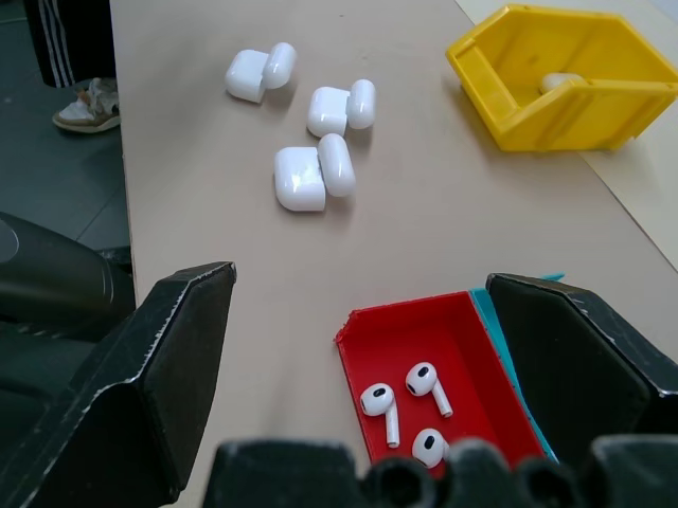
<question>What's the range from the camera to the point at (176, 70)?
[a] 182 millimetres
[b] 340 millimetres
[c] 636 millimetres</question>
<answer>b</answer>
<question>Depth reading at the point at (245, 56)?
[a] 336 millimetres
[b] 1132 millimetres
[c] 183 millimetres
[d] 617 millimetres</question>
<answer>a</answer>
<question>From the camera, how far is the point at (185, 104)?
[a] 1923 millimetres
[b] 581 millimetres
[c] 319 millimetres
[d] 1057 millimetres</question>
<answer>c</answer>
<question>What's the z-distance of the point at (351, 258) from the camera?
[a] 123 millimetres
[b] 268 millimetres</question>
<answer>b</answer>
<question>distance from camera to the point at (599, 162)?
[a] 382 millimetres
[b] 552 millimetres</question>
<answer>a</answer>
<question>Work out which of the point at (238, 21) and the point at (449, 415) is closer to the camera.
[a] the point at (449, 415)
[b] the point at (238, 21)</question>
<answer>a</answer>
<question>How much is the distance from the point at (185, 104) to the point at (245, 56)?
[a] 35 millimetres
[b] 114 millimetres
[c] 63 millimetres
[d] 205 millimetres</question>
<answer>c</answer>
